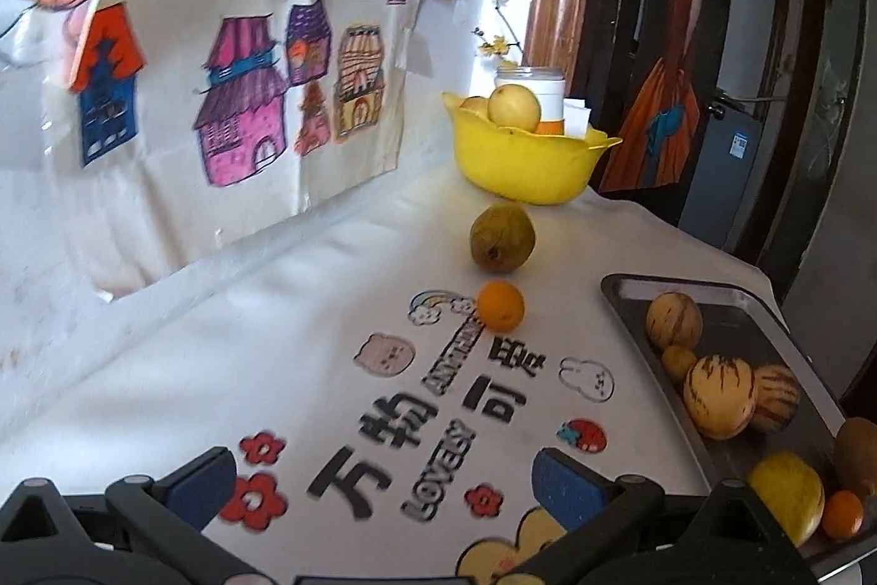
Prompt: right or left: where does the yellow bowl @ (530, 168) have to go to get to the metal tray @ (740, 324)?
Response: right

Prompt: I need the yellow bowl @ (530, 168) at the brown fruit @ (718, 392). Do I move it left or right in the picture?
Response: right

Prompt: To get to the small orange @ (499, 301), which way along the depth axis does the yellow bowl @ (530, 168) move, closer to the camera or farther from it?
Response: closer

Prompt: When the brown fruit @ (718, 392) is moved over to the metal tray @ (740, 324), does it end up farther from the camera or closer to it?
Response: farther

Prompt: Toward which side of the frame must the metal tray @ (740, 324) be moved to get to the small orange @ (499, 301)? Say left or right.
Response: left

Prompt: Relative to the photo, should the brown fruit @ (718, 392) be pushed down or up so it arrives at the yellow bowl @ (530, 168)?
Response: up

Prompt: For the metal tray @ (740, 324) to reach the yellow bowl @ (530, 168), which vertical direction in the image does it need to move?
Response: up

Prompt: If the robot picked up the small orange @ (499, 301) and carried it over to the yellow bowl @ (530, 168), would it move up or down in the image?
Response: up

